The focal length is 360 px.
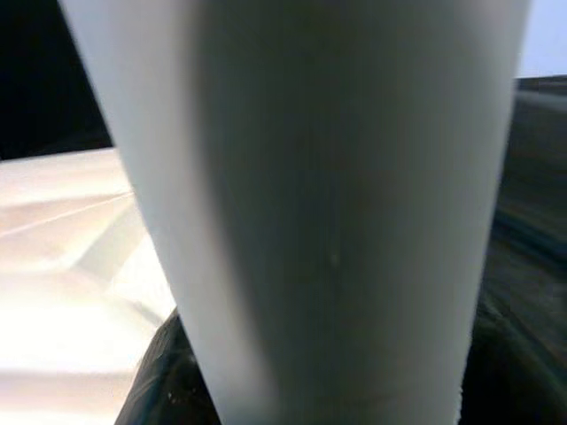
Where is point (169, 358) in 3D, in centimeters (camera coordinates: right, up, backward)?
(-2.0, -2.6, -6.2)

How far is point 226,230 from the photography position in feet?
0.147

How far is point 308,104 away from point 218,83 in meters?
0.010

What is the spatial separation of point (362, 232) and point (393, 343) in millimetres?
23

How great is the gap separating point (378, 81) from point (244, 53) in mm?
19

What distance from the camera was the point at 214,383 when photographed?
62mm

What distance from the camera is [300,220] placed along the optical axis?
4.3 centimetres

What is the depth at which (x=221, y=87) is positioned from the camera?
0.040m

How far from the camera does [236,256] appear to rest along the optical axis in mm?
46

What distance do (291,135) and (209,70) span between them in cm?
1.2

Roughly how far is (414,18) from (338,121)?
0.121 feet

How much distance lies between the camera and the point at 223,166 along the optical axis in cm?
4.2

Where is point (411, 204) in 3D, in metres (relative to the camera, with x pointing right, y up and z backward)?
(0.025, 0.001, -0.070)

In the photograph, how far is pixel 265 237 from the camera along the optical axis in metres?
0.043

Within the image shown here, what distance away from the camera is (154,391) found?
0.192 ft

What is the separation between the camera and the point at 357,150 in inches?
1.69

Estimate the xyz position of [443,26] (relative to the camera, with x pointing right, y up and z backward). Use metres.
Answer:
(0.038, 0.044, -0.086)
